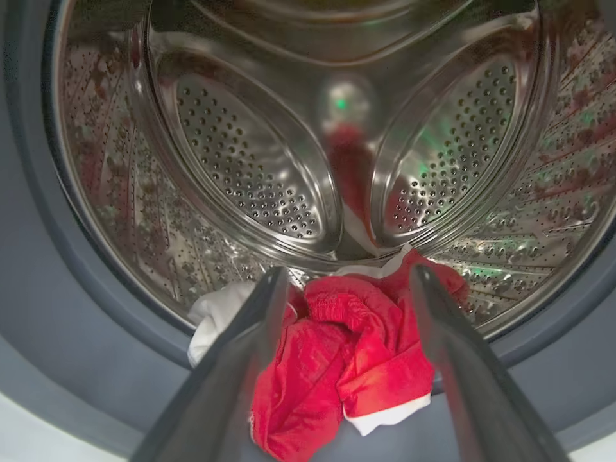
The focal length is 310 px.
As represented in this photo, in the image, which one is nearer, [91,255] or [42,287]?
[42,287]

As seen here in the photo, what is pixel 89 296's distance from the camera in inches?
8.22

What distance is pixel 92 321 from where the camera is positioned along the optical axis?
0.201 metres

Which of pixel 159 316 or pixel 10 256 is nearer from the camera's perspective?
pixel 10 256

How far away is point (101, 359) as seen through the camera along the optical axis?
190 mm

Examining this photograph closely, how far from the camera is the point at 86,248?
0.229m

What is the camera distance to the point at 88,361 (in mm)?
184

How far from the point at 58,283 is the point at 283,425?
0.158 m

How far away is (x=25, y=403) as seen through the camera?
0.152m

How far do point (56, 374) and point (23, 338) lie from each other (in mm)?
24

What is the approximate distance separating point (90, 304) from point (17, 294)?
4.3 cm

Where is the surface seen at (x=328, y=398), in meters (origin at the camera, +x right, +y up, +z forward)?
(0.013, -0.108, 0.194)

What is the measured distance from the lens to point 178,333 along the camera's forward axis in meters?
0.229

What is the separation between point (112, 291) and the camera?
22.6cm

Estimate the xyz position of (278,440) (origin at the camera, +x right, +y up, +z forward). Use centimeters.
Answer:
(-1.8, -12.6, 18.2)

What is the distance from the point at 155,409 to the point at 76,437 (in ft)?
0.125
